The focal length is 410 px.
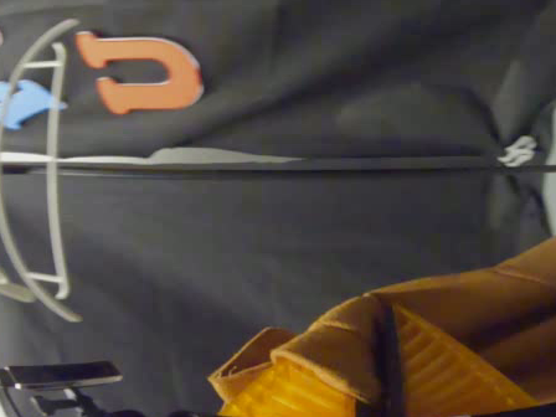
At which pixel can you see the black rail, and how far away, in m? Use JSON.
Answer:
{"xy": [250, 170], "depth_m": 0.921}

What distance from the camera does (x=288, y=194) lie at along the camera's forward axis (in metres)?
0.958

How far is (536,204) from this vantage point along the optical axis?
1.020m

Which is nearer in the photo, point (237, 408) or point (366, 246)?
point (237, 408)

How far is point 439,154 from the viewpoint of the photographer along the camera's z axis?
941 mm

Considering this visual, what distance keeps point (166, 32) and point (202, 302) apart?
757 millimetres

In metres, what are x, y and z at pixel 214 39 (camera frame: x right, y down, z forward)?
(-0.138, -0.360, 0.698)

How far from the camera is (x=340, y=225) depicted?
1016 millimetres

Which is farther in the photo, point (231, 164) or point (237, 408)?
point (231, 164)

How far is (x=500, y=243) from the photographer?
106.6 cm

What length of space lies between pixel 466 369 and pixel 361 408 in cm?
3.1

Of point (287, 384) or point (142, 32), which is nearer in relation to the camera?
point (287, 384)

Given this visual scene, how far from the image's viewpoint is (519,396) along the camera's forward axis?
7.5 cm

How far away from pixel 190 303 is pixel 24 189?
1.884 feet

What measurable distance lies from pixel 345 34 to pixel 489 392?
767 millimetres

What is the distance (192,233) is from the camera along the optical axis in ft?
3.275

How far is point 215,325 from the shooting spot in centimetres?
106.6

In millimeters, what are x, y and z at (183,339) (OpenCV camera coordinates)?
(-290, 434, 1086)
